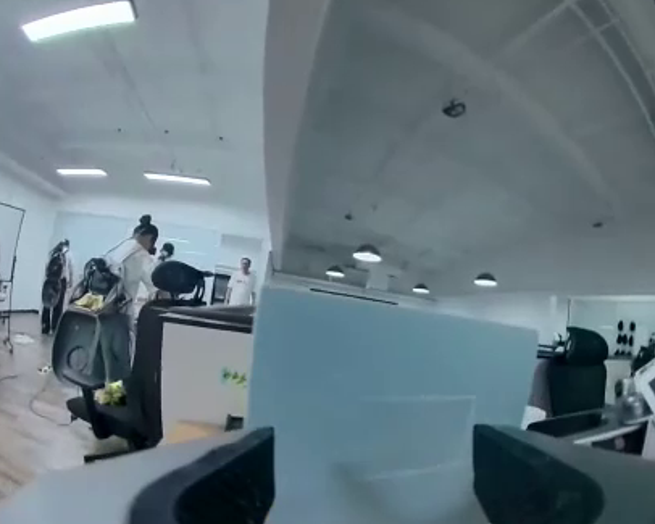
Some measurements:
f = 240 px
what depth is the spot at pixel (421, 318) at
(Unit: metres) About 0.15 metres.
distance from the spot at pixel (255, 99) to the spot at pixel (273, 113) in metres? About 2.27 metres.
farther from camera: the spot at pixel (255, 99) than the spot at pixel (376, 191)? No.
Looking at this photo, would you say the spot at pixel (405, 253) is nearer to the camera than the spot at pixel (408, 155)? No.
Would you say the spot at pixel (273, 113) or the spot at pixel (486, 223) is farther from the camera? The spot at pixel (486, 223).
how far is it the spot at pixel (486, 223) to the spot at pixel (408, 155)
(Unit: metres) About 2.32 metres.
